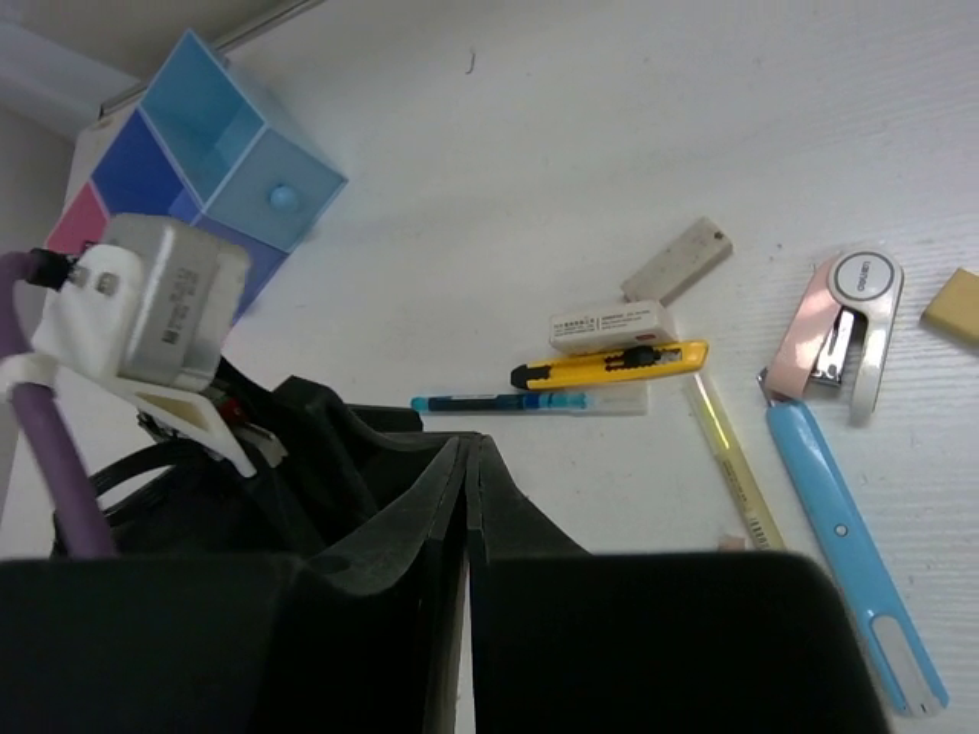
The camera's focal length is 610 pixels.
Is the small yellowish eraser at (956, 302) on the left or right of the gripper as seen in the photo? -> Right.
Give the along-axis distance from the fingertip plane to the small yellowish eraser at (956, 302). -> Around 0.090 metres.
